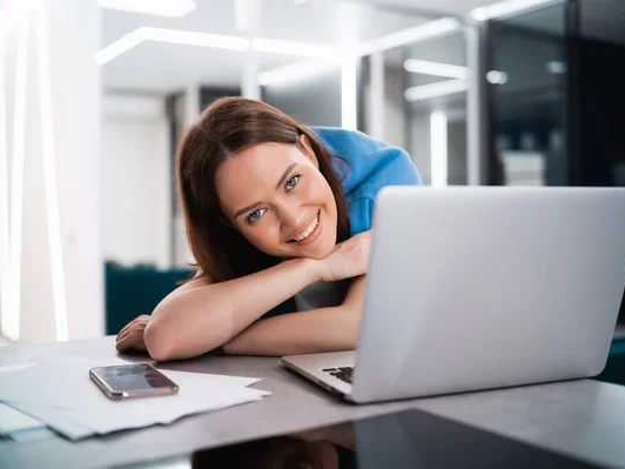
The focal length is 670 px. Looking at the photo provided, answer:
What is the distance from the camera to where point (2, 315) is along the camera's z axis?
604cm

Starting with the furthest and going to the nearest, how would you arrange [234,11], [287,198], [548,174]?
[548,174]
[234,11]
[287,198]

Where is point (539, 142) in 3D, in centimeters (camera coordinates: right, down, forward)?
(207, -83, 608)

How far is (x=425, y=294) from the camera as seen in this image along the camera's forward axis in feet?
2.61

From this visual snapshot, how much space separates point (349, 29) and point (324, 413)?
524 centimetres

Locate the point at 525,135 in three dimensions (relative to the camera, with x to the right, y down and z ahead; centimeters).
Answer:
(196, -91, 614)

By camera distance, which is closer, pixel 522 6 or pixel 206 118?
pixel 206 118

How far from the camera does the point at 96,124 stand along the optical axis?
433 centimetres

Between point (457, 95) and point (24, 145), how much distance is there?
12.5ft

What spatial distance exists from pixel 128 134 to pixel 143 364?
799cm

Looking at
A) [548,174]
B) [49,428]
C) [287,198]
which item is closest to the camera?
[49,428]

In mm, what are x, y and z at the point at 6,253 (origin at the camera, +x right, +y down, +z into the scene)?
(-2704, 166, 5872)

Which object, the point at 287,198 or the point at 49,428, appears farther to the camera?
the point at 287,198

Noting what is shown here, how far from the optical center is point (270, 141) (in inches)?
50.9

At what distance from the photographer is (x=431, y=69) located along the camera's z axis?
20.5 feet

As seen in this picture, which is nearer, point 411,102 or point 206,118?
point 206,118

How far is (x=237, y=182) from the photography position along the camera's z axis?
1257mm

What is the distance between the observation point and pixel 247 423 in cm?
76

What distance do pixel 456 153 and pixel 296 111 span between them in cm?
176

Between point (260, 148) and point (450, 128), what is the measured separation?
5232 millimetres

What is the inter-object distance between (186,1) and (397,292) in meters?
4.33

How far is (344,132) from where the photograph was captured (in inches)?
66.8

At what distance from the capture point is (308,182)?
1.31m
